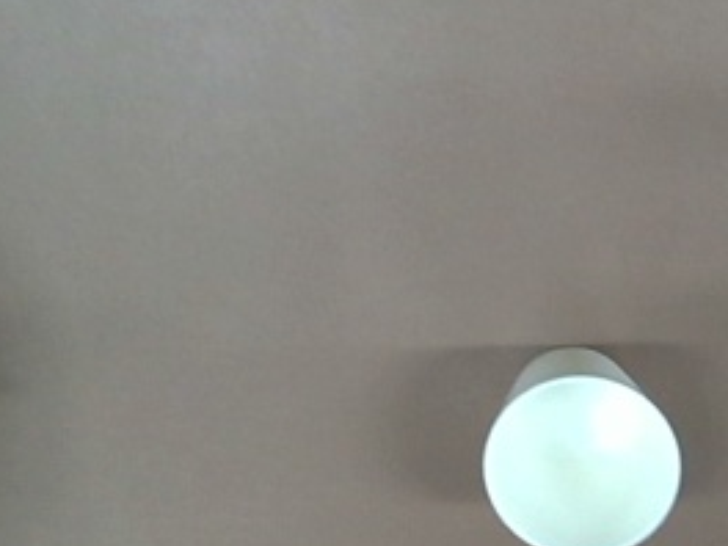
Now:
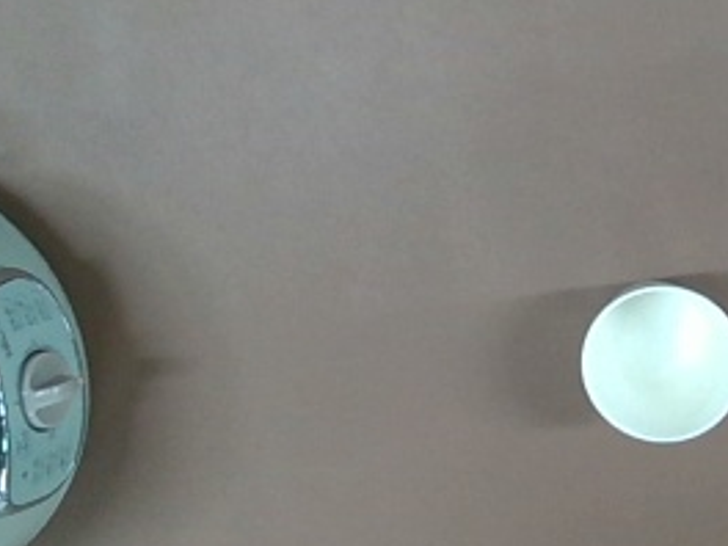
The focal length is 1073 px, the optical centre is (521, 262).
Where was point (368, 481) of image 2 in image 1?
[218, 543]
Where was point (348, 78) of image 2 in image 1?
[237, 65]
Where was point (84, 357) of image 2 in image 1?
out of view
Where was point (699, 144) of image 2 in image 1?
[651, 193]
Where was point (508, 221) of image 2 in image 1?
[416, 259]
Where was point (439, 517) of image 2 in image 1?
out of view
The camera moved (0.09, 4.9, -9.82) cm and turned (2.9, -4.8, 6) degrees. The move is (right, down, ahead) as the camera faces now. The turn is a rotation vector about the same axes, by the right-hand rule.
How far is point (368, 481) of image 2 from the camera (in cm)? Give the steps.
Same point in image 1: (218, 543)
Lens distortion: small
Corrected for the turn = (218, 543) rotated by (-2.9, 4.8, -6) degrees = (343, 621)
Parallax in y = 621 - 481 = 140 px
Pixels from centre = 621 - 262 = 359 px
Depth = (focal length · move down - pixels from centre · move ahead) / parallax = (1073 · 4.9 - 359 · (-9.82)) / 140 = (5257.7 - (-3525.38)) / 140 = 8783.08 / 140 = 62.7 cm
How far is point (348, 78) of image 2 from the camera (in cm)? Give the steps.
Same point in image 1: (237, 65)
Lens distortion: small
Corrected for the turn = (237, 65) rotated by (-2.9, 4.8, -6) degrees = (317, 149)
Parallax in y = 149 - 78 = 71 px
Pixels from centre = 149 - 262 = -113 px
Depth = (focal length · move down - pixels from centre · move ahead) / parallax = (1073 · 4.9 - (-113) · (-9.82)) / 71 = (5257.7 - 1109.66) / 71 = 4148.04 / 71 = 58.4 cm
